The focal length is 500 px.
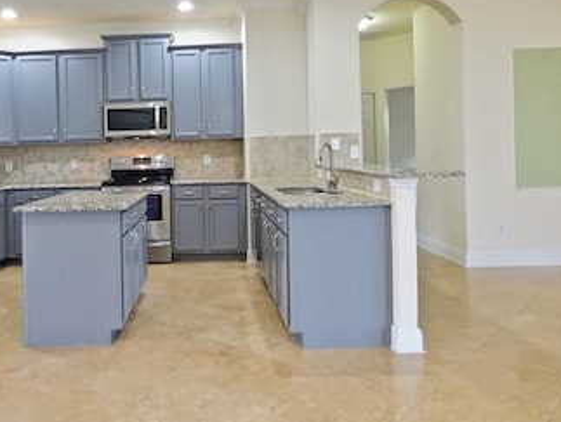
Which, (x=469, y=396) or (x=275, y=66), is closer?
(x=469, y=396)

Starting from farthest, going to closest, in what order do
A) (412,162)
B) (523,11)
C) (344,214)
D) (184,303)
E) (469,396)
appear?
(412,162) → (523,11) → (184,303) → (344,214) → (469,396)

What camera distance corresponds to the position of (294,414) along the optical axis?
2497 mm

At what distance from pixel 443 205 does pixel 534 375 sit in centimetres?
300

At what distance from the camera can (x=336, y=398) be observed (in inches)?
106

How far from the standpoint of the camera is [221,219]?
5.66 metres

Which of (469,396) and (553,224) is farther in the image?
(553,224)

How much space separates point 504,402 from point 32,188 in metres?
4.73

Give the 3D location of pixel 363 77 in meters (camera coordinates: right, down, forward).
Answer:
(1.33, -2.27, 8.44)

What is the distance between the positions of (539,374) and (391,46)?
6102 millimetres

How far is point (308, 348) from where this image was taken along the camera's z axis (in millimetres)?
3322

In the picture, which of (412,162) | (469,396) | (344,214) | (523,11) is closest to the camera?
(469,396)

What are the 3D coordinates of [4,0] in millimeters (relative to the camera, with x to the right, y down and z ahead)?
(-2899, -2209, 4602)

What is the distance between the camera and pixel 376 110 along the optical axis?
8420 millimetres

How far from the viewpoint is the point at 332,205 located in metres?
3.24

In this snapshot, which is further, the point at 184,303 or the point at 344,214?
the point at 184,303

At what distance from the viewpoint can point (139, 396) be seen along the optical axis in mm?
2565

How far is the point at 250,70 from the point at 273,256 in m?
2.51

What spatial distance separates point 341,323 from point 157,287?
1.94 meters

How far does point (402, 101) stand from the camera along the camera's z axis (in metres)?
8.32

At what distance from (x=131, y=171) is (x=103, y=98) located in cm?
95

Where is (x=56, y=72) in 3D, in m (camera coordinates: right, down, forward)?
(-2.73, -1.69, 5.52)

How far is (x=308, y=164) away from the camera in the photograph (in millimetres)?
5523
